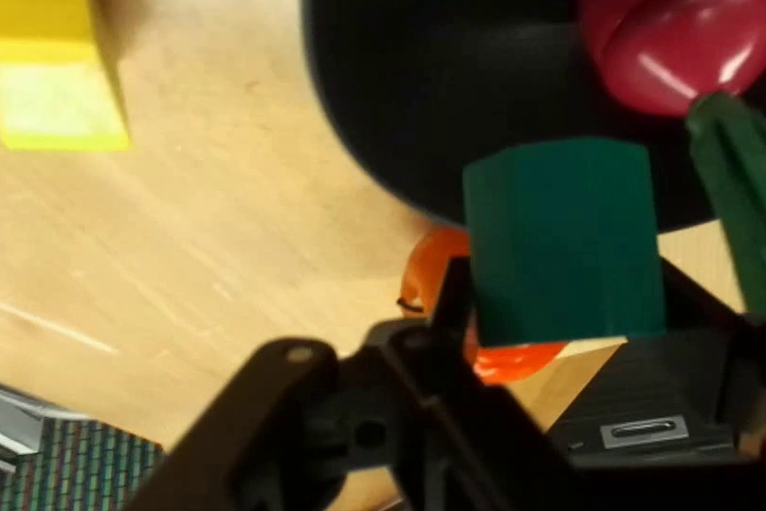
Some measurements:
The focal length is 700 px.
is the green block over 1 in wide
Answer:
yes
